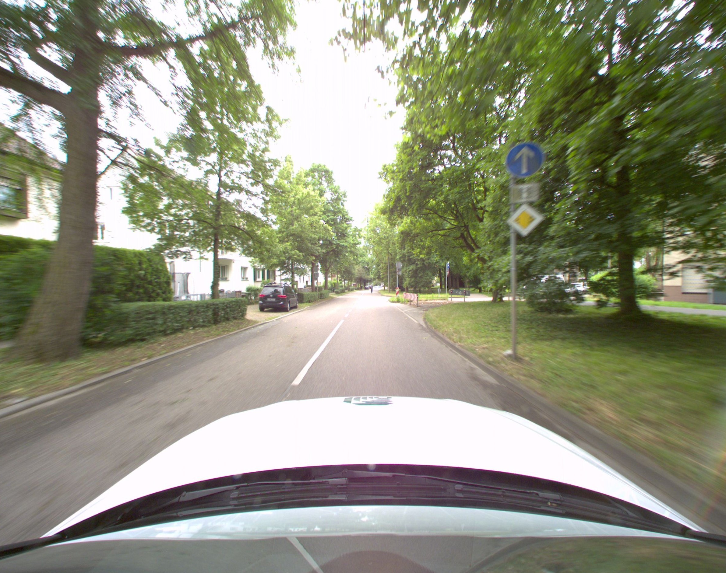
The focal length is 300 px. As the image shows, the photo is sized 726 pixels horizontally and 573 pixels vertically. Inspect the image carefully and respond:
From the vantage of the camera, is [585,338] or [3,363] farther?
[585,338]

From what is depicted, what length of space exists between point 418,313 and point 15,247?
591 inches

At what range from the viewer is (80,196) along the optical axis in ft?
17.2

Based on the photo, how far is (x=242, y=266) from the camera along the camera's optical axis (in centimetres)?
2876

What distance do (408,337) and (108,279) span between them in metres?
7.54

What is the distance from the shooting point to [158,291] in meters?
13.3

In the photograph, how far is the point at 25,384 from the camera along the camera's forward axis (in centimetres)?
419

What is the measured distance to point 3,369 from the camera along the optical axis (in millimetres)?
4457

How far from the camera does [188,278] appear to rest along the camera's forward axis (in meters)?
20.9

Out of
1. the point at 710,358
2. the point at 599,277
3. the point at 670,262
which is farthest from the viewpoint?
the point at 599,277

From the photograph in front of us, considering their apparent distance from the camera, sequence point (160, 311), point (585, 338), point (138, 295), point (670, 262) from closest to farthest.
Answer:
1. point (670, 262)
2. point (585, 338)
3. point (160, 311)
4. point (138, 295)

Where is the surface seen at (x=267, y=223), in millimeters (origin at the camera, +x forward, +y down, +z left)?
(12940, -2738, 4182)

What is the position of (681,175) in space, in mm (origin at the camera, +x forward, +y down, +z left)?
(5267, -1970, -5701)

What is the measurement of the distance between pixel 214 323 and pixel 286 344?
4.08 meters

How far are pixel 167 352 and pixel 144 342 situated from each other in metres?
0.67

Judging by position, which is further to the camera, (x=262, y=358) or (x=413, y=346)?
(x=413, y=346)

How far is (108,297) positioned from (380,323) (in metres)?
8.30

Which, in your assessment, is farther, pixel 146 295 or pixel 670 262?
pixel 146 295

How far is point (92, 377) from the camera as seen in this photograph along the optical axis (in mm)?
4853

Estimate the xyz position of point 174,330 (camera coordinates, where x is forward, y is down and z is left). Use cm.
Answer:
(824, 122, 526)

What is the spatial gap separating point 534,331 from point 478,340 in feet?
5.43

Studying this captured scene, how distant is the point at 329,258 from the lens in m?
36.8

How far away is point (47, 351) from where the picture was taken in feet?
15.7
